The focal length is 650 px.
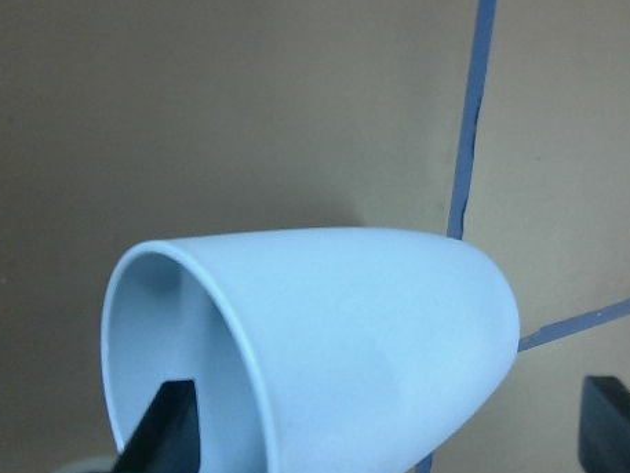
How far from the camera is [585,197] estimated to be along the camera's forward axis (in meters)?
0.301

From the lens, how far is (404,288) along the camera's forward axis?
0.153 metres

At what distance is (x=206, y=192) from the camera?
187 millimetres

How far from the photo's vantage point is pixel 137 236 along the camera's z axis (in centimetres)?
17.8

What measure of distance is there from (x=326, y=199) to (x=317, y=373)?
0.093 meters

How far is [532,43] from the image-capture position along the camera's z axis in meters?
0.250

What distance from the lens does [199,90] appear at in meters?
0.177

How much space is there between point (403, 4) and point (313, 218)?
75mm

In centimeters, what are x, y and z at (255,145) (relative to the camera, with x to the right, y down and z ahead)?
(-1.7, -2.7, 19.1)

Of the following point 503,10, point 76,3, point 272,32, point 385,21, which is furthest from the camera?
point 503,10

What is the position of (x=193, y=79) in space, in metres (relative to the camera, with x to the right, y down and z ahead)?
(-0.033, -0.042, 0.175)

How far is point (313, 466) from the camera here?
12.6cm

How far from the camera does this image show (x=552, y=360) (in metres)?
0.323

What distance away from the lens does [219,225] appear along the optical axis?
192 millimetres

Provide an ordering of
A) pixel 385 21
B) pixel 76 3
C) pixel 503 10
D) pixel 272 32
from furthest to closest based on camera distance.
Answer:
1. pixel 503 10
2. pixel 385 21
3. pixel 272 32
4. pixel 76 3

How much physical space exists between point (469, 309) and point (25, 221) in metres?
0.114

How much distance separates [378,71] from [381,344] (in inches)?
4.10

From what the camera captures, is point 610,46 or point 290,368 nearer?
point 290,368

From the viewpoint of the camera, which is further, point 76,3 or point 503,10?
point 503,10

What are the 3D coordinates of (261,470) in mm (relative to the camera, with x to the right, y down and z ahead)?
(-14, 63, 172)

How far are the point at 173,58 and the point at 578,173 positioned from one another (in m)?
0.200

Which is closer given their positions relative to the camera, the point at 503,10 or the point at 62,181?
the point at 62,181
